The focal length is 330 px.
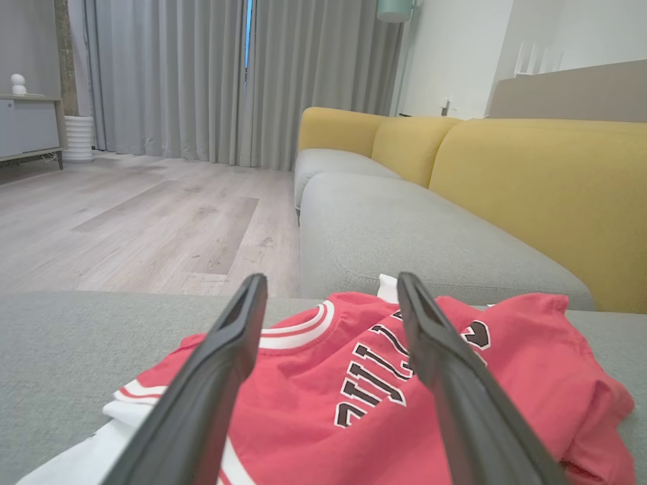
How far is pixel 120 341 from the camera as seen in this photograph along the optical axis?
28.8 centimetres

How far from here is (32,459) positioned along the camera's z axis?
18.2 centimetres

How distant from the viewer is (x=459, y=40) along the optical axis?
2.074 m

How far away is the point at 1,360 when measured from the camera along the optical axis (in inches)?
10.05

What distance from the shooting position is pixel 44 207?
1627 millimetres

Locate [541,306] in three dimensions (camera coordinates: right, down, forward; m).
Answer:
(0.260, 0.076, 0.381)

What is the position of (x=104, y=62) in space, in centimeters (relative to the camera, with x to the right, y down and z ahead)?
(-199.8, -165.1, 304.8)

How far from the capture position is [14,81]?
6.909 feet

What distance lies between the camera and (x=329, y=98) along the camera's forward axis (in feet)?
11.032

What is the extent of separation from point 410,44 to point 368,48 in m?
0.457

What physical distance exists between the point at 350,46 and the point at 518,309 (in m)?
3.474

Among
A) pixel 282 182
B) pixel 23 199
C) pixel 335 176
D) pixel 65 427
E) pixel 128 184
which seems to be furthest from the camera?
pixel 282 182

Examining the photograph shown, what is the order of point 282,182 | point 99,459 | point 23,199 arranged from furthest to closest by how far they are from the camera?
point 282,182, point 23,199, point 99,459

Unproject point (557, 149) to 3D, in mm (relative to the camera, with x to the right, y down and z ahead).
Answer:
(620, -246, 857)

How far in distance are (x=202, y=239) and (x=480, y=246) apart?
1180 mm

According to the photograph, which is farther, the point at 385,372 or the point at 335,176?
the point at 335,176

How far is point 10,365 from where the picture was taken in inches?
9.90

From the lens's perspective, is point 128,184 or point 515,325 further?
point 128,184

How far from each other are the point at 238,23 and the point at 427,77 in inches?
72.17

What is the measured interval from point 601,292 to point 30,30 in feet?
11.579

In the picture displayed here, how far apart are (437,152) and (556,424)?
5.082 feet

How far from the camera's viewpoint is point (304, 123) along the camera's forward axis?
8.810 ft

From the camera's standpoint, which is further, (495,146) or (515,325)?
(495,146)
